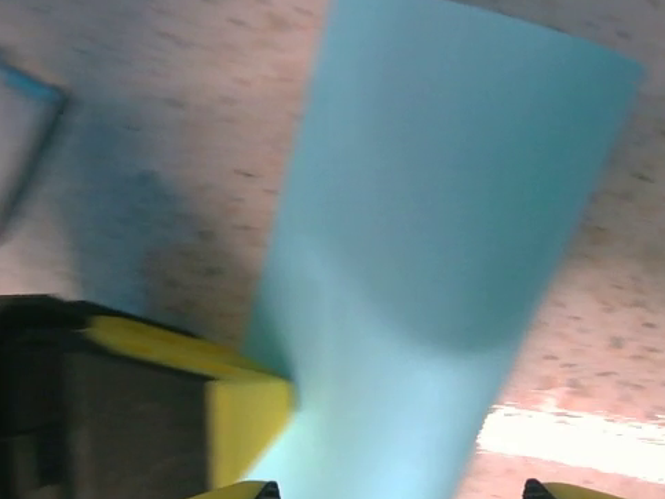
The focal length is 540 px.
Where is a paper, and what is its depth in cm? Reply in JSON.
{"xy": [434, 247], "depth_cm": 14.8}
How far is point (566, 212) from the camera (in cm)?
13.3
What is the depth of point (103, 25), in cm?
17.2
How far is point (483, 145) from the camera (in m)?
0.137
